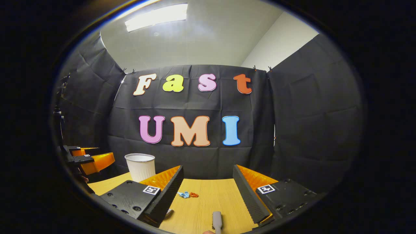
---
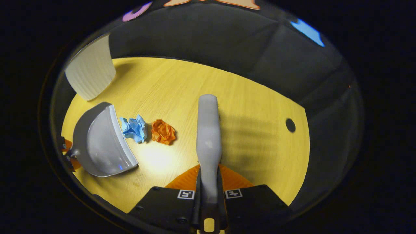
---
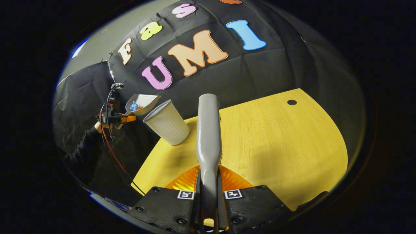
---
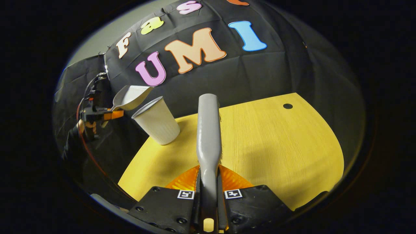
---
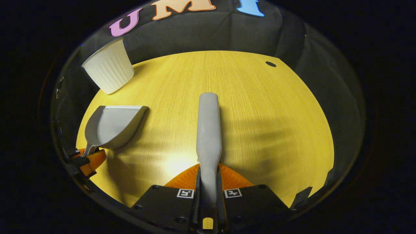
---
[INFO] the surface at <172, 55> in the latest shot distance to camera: 37.6 cm.
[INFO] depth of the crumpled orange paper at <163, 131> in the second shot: 19.1 cm.
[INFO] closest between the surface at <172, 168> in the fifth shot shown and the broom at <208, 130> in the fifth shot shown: The broom at <208, 130> in the fifth shot shown.
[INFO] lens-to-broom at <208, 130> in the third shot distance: 12.0 cm.
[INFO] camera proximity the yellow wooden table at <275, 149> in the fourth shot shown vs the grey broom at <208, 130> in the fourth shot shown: The grey broom.
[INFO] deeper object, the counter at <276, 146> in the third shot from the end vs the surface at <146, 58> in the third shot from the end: The surface at <146, 58> in the third shot from the end.
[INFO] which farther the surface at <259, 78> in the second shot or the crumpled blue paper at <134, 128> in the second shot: The surface at <259, 78> in the second shot.
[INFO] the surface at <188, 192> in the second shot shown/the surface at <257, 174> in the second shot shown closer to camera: The surface at <188, 192> in the second shot shown.
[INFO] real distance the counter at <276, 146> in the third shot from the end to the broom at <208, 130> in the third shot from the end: 29.1 cm.
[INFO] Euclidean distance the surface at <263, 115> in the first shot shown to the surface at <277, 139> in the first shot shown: 43.3 cm.
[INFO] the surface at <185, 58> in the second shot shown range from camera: 39.8 cm.
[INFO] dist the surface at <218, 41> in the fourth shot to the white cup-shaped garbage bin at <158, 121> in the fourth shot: 61.3 cm.
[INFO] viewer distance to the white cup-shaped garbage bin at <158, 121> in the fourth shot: 42.4 cm.
